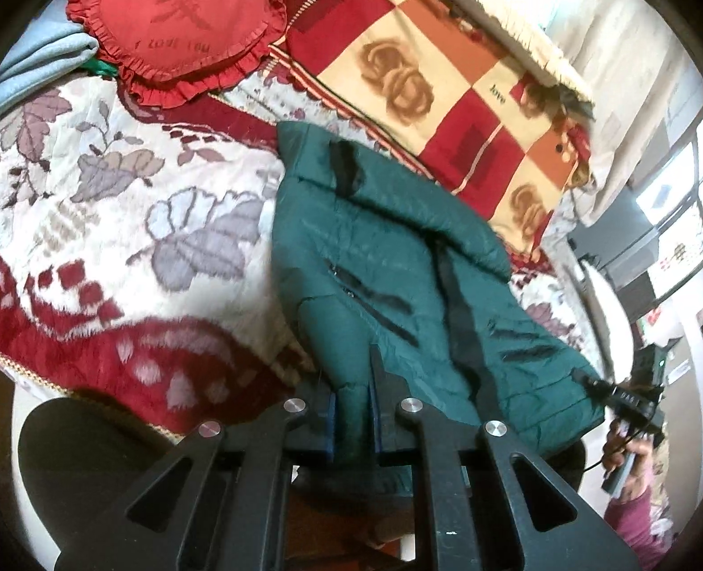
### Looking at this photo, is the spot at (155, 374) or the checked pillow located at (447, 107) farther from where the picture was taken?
the checked pillow located at (447, 107)

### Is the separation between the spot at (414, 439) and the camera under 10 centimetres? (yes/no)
yes

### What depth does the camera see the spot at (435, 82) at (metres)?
0.476 metres

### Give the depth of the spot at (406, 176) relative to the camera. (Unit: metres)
0.382 metres

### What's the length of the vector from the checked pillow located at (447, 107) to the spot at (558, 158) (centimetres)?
43.6 centimetres

